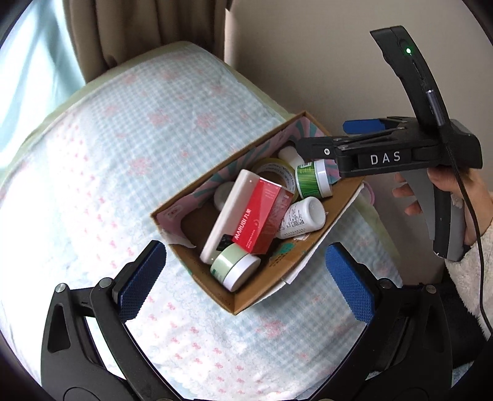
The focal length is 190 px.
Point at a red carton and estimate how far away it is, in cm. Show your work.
Location: (269, 201)
Opposite edges: (246, 251), (277, 184)
Size in pixels = √((277 − 246)² + (251 − 184)²) = 74 px
Real size ≈ 10.4 cm
Depth = focal length × real size ÷ size in pixels = 190 × 10.4 ÷ 74 = 26.7 cm
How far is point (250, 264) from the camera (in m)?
0.25
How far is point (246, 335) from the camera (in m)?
0.27
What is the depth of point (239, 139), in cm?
39.0
